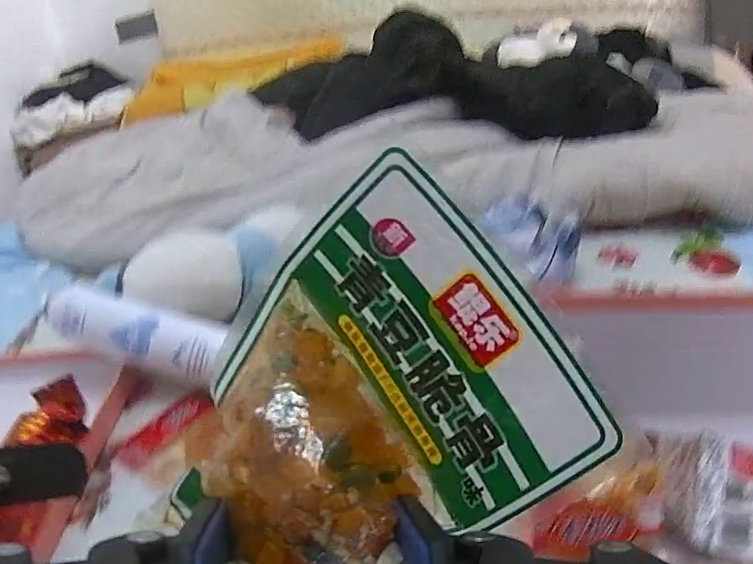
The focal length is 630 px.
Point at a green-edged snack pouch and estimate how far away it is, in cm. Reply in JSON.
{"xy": [395, 362], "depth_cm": 15.0}
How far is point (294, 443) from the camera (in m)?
0.14
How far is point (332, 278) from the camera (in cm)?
15.5
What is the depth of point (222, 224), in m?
0.77
